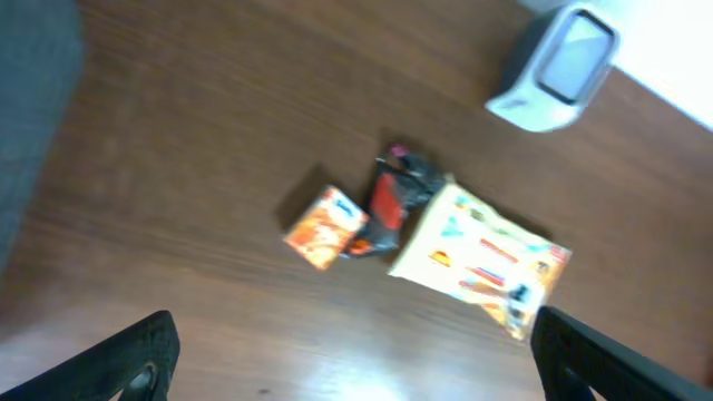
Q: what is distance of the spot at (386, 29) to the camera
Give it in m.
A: 0.401
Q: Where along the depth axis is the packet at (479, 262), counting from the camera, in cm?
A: 42.9
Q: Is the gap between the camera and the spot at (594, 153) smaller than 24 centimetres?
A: No
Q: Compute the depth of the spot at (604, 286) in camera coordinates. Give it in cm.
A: 55.4
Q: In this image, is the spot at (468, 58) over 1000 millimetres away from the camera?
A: No
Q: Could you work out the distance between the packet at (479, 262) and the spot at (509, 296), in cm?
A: 7.3
